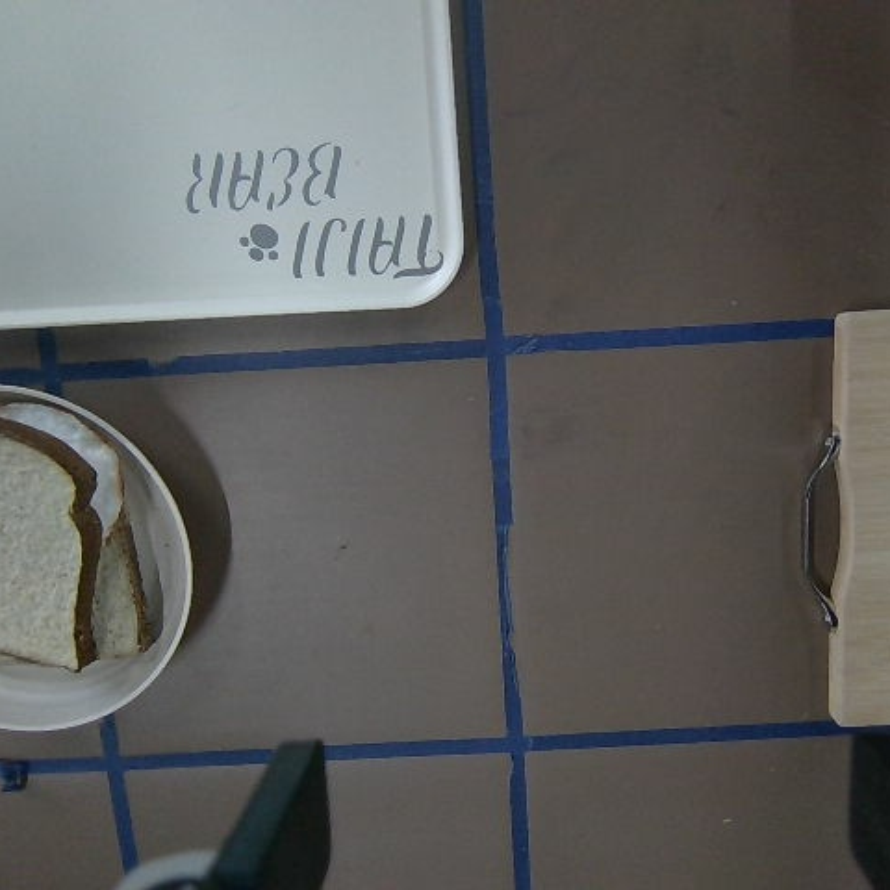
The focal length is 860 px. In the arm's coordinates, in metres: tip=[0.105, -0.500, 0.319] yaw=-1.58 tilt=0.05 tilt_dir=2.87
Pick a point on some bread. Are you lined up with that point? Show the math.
Bread: pixel (10, 527)
Spot straight below the gripper: (551, 465)
Gap right in the image ≈ -0.280 m
Gap up in the image ≈ -0.021 m
Image right, in the arm's axes = (cos(yaw), sin(yaw)) = (cos(-1.58), sin(-1.58)) = (-0.009, -1.000)
Image up, in the arm's axes = (-sin(yaw), cos(yaw)) = (1.000, -0.009)
Move = gap right × image right + gap up × image up = -0.280 × (-0.009, -1.000) + (-0.021) × (1.000, -0.009) = (-0.018, 0.280) m
Goal = tip + move = (0.105, -0.500) + (-0.018, 0.280) = (0.087, -0.220) m
Length of the move = √((-0.018)² + 0.280²) = 0.281 m
Lined up (within 0.02 m)? 0.281 ≥ 0.02, so no
